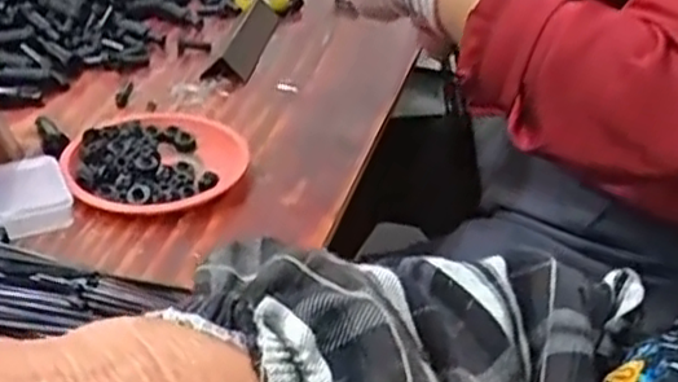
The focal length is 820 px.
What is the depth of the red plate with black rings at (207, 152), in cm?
69.8
